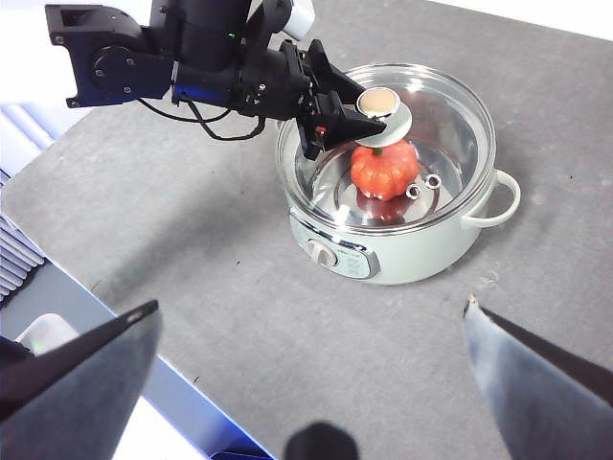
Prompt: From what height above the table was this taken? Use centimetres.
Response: 50.4

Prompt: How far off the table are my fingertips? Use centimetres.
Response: 37.9

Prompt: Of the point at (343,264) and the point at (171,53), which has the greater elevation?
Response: point at (171,53)

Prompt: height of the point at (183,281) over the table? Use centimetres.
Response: 0.0

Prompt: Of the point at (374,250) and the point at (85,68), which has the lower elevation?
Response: point at (374,250)

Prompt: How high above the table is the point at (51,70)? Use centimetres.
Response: 33.9

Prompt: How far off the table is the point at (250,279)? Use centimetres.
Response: 0.0

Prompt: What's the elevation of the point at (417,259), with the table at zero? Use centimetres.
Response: 7.6

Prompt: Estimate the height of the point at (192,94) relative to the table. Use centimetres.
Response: 28.3

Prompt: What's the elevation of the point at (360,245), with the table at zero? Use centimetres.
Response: 11.6

